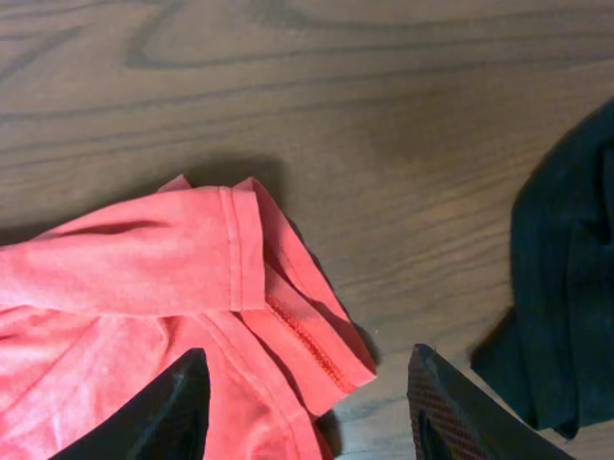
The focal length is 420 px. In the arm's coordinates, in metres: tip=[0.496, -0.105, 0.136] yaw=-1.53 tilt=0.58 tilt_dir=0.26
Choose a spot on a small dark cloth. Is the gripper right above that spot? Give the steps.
Small dark cloth: pixel (606, 340)
Spot straight below the gripper: (342, 324)
Error right in the image: about 0.130 m
Error up in the image: about -0.004 m
Image right, in the arm's axes = (cos(yaw), sin(yaw)) = (cos(-1.53), sin(-1.53)) = (0.041, -0.999)
Image up, in the arm's axes = (-sin(yaw), cos(yaw)) = (0.999, 0.041)
Move = error right * image right + error up * image up = 0.130 * (0.041, -0.999) + (-0.004) * (0.999, 0.041) = (0.001, -0.130) m
Goal = tip + move = (0.496, -0.105) + (0.001, -0.130) = (0.497, -0.235) m
Distance to move = sqrt(0.001^2 + (-0.130)^2) = 0.130 m
Lined up (within 0.02 m)? 0.130 >= 0.02, so no
